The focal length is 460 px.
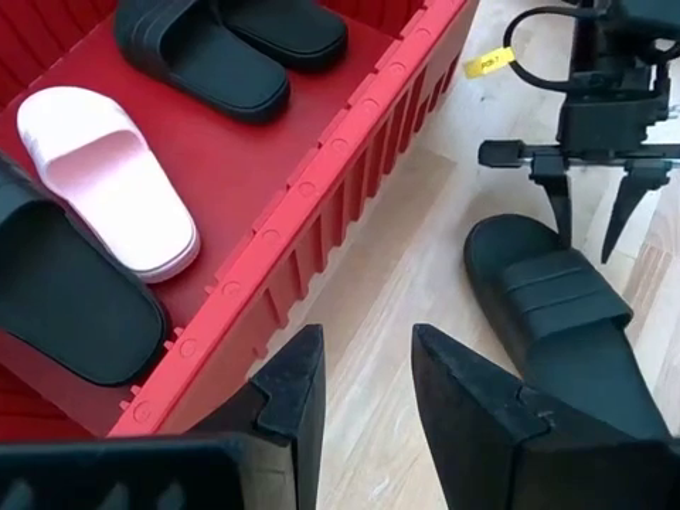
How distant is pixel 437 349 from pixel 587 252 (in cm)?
40.3

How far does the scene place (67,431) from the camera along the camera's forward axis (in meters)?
0.329

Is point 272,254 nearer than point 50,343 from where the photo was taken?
Yes

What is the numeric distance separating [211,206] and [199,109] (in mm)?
122

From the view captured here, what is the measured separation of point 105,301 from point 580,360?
1.211 feet

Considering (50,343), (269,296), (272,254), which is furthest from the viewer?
(50,343)

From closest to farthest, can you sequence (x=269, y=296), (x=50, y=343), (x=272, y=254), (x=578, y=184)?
1. (x=272, y=254)
2. (x=269, y=296)
3. (x=50, y=343)
4. (x=578, y=184)

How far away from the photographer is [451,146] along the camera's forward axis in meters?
0.488

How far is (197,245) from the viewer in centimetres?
41.0

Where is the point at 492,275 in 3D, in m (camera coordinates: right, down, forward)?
(0.126, 0.017, 0.385)

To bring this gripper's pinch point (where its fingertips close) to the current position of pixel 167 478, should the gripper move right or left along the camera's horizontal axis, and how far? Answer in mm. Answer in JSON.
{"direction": "left", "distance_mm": 20}

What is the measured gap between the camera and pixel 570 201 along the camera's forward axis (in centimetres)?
38.1

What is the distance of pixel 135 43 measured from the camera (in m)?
0.476

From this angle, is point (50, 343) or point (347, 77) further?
point (347, 77)

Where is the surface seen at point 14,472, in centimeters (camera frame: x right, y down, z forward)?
(-2.5, 1.7, 3.4)

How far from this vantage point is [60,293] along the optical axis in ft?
1.098

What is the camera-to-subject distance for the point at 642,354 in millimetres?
392

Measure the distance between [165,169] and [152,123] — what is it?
61 mm

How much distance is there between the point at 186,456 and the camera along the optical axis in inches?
1.36

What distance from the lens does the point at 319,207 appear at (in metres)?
0.239

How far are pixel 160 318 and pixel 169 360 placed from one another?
0.525ft

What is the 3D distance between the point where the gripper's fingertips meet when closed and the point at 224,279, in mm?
122

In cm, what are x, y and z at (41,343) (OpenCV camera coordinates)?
(-21.9, 6.5, 32.6)

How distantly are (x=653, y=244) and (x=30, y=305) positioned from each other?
535mm

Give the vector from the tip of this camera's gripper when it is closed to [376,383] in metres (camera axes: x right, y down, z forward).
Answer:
(0.023, 0.088, 0.278)

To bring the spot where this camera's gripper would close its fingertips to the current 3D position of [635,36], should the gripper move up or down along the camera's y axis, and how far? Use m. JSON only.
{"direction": "up", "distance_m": 0.163}

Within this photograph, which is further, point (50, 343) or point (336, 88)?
point (336, 88)
